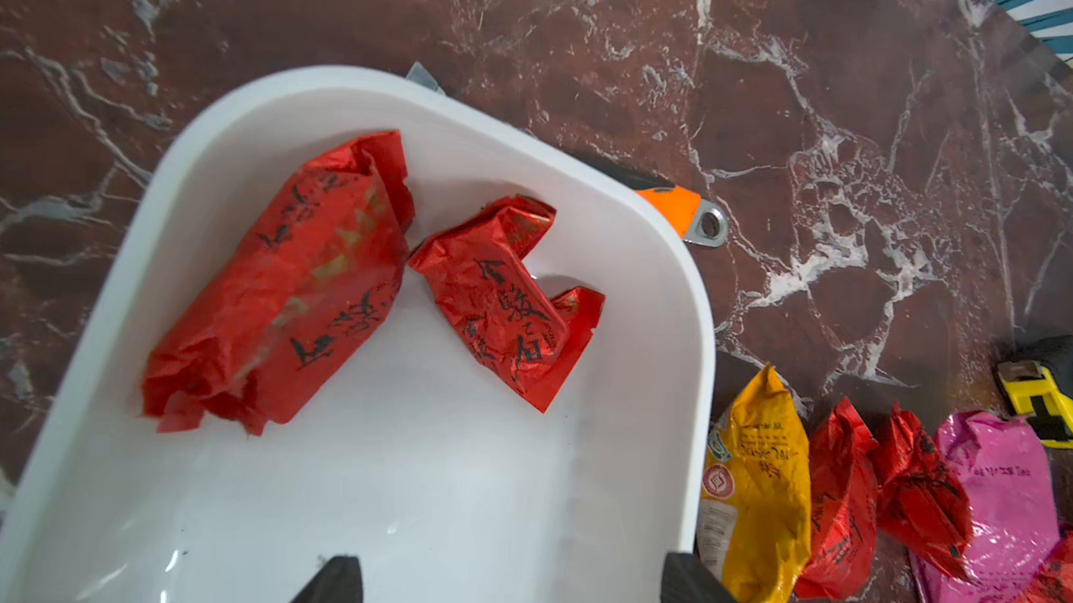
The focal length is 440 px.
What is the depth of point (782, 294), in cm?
25.7
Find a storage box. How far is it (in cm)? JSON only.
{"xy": [694, 339], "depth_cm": 15.2}
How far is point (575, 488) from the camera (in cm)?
18.7
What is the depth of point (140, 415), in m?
0.11
